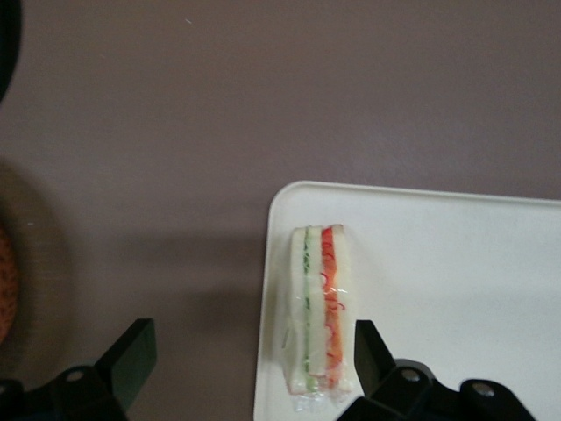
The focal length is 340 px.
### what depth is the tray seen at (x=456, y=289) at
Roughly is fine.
about 32 cm

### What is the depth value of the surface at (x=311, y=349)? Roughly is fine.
about 25 cm

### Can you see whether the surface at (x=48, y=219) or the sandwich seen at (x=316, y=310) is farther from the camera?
the surface at (x=48, y=219)

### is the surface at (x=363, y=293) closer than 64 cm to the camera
yes

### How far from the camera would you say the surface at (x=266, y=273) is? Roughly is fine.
about 33 cm

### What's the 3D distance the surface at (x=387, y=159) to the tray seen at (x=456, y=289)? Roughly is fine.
about 14 cm

